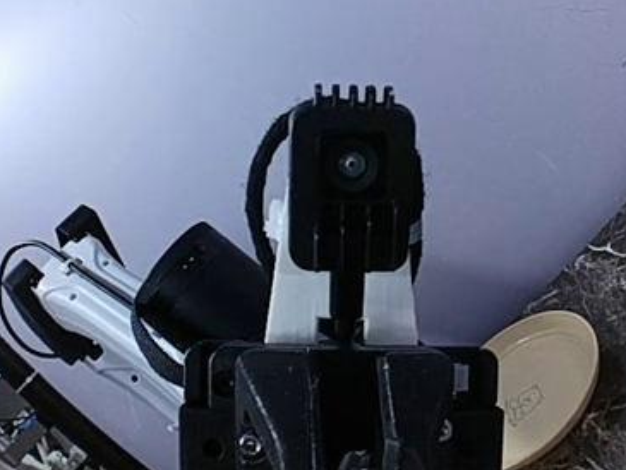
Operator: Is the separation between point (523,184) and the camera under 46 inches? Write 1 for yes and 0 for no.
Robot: 1
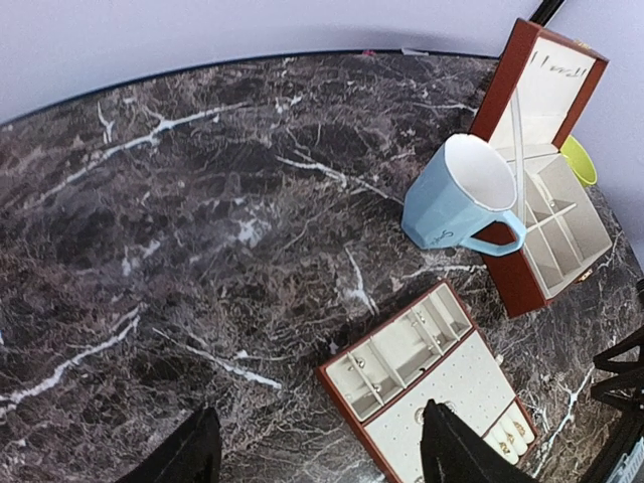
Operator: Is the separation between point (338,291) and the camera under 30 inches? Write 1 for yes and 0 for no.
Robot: 1
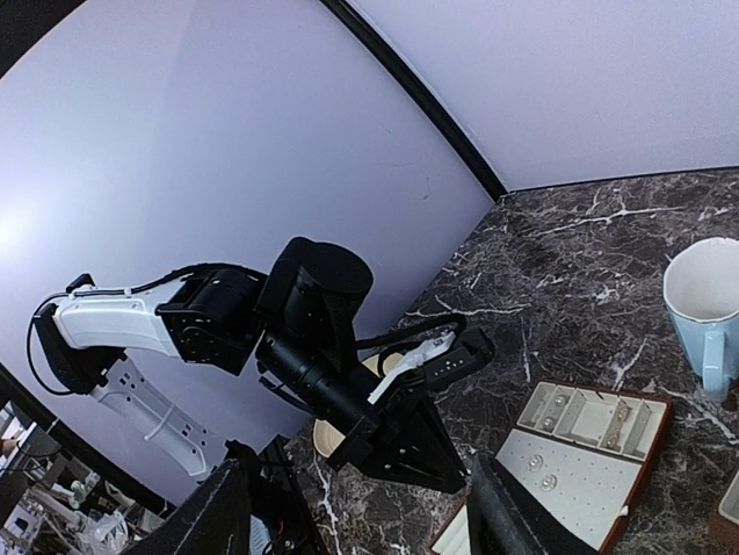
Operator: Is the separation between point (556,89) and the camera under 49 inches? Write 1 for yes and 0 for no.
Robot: 1
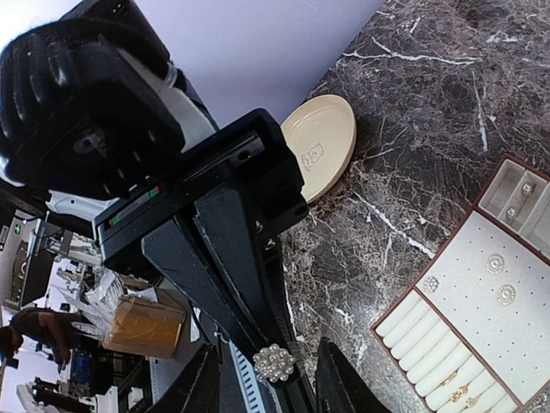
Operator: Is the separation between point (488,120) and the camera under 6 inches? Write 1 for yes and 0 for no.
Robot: 0
